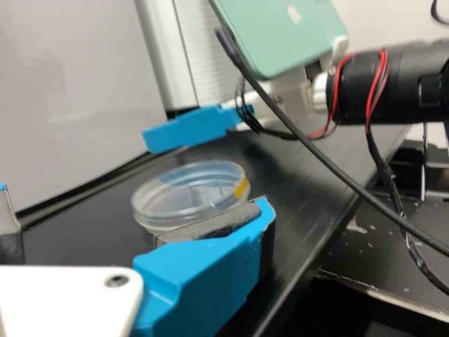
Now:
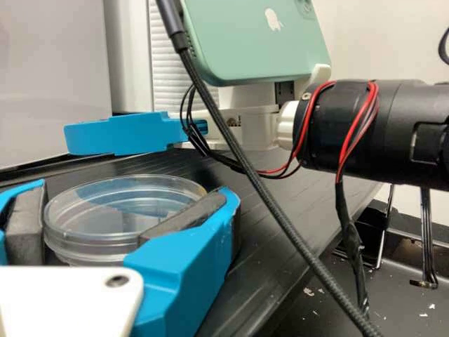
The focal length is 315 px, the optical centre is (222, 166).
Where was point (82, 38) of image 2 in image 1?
[129, 54]
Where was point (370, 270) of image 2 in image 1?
[416, 204]
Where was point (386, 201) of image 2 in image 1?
[421, 140]
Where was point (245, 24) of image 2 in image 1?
[275, 26]
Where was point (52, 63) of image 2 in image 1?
[113, 81]
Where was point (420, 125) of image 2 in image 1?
[423, 78]
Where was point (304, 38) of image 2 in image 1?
[321, 19]
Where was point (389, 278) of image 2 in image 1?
[433, 206]
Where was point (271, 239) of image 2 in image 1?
[323, 185]
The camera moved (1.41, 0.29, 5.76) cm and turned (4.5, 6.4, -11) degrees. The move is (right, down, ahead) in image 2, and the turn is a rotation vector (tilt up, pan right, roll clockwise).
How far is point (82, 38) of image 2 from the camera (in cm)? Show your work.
Match in image 1: (129, 54)
Lens distortion: small
Corrected for the turn = (129, 54) rotated by (-4.5, -6.4, 11) degrees = (114, 59)
Parallax in x = 114 - 82 = 32 px
Pixels from centre = 114 - 222 = -108 px
Depth = (focal length × move right - pixels from centre × move ahead) / parallax = (315 × 1.41 - (-108) × 5.76) / 32 = (444.15 - (-622.08)) / 32 = 1066.23 / 32 = 33.3 cm
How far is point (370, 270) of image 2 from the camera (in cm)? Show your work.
Match in image 1: (416, 204)
Lens distortion: small
Corrected for the turn = (416, 204) rotated by (-4.5, -6.4, 11) degrees = (361, 258)
Parallax in y = 258 - 270 = -12 px
Pixels from centre = 258 - 166 = 92 px
Depth = (focal length × move down - pixels from centre × move ahead) / parallax = (315 × 0.29 - 92 × 5.76) / (-12) = (91.35 - 529.92) / (-12) = -438.57 / (-12) = 36.5 cm
